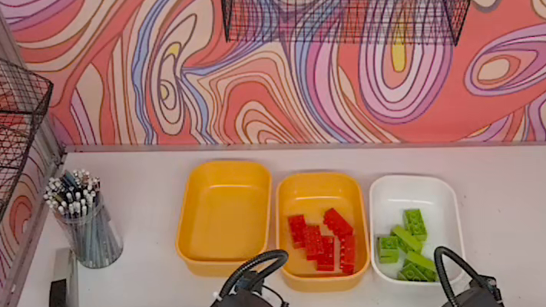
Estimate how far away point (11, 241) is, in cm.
110.6
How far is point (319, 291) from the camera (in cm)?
100.9
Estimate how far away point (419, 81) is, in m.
1.173
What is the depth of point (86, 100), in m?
1.191
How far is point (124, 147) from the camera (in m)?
1.287
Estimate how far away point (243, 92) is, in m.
1.179
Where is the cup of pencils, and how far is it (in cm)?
(74, 198), 91.5 cm
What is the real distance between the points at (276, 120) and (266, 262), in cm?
67.4
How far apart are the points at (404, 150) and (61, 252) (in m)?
0.754
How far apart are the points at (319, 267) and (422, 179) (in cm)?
27.6
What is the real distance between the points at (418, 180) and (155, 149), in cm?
59.5
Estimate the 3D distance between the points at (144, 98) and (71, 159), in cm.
22.0
